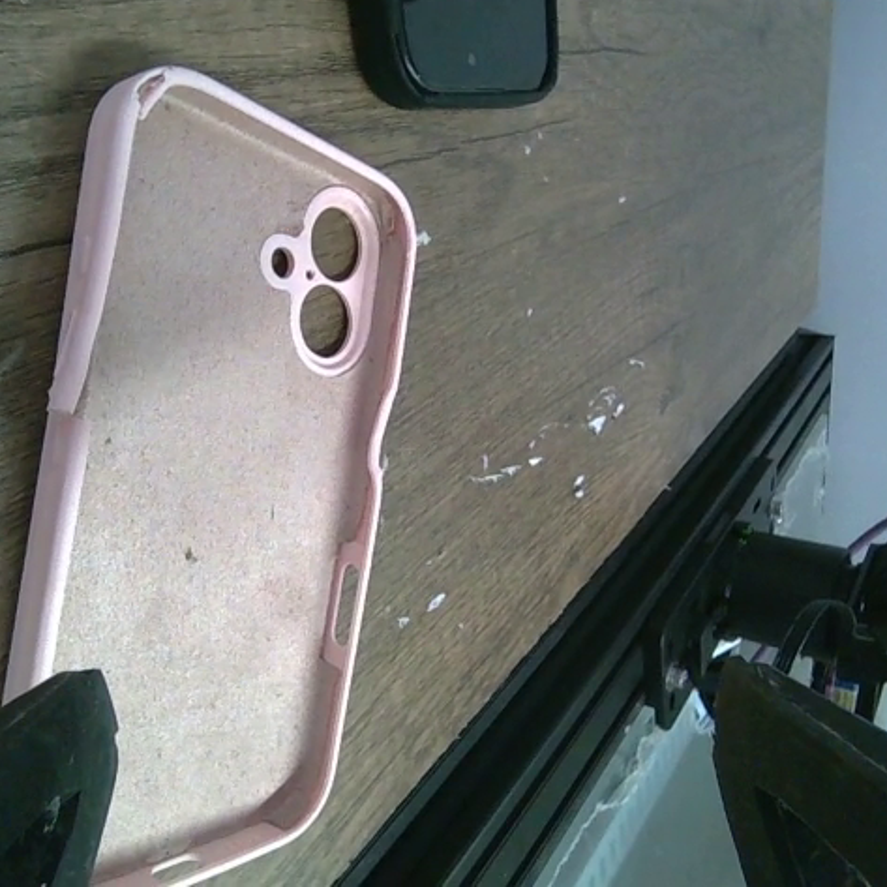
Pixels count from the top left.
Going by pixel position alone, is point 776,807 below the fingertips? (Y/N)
Y

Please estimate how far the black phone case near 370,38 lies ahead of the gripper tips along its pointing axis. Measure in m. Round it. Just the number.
0.11

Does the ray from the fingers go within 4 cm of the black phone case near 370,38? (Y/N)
N

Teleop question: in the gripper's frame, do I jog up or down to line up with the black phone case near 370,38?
up

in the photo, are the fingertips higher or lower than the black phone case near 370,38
lower

